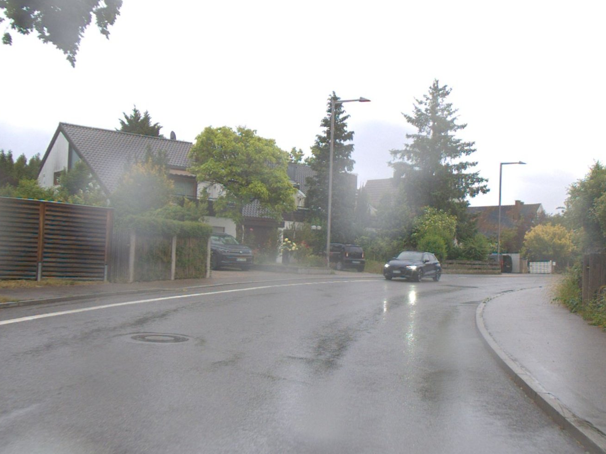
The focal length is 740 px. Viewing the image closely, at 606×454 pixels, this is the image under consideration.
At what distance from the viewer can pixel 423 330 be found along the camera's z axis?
13.9m

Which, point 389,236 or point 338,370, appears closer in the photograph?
point 338,370

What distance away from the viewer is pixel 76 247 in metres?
20.8

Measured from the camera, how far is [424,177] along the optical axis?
188 feet

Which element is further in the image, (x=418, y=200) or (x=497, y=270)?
(x=418, y=200)

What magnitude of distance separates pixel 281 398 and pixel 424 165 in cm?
5340

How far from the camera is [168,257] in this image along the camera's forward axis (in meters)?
24.9

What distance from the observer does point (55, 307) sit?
1450 cm

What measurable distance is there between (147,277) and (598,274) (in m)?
13.7

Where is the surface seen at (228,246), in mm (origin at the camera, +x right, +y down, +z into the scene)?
(-3340, 847, 33518)

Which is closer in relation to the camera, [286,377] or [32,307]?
[286,377]

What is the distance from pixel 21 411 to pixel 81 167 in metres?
30.5

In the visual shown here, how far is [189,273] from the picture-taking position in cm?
2618

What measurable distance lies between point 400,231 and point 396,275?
1668cm

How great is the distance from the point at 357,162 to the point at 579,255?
24.9 meters

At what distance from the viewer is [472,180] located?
5816 centimetres

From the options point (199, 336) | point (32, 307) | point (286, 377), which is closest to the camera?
point (286, 377)

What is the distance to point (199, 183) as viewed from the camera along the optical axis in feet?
150

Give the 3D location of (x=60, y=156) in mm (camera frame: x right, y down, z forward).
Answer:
(-14458, -4006, 44529)

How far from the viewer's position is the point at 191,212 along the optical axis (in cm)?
2795

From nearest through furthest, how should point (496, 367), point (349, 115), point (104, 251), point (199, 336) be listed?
1. point (496, 367)
2. point (199, 336)
3. point (104, 251)
4. point (349, 115)

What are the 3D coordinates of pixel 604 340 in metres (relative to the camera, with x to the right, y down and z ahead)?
(4.80, 1.72, 11.75)

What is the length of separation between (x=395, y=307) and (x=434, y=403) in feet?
36.9
